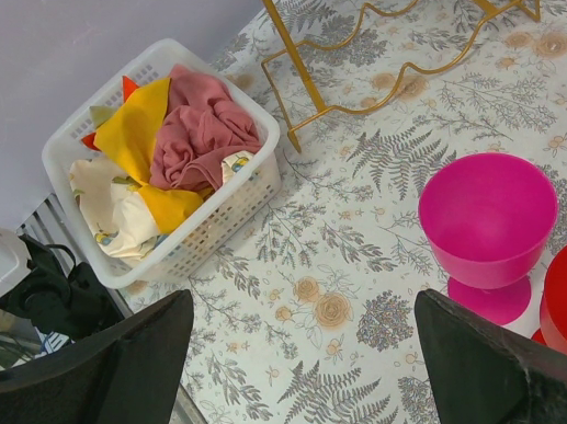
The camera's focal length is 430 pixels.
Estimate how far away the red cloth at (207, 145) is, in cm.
53.2
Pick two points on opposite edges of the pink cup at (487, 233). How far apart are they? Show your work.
Physical span ≈ 8.0 cm
Opposite edges: (419, 211), (541, 251)
Span in pixels = √((541 - 419)² + (251 - 211)²) = 128 px
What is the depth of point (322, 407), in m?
0.43
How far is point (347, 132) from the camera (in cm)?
57.1
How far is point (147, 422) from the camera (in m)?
0.11
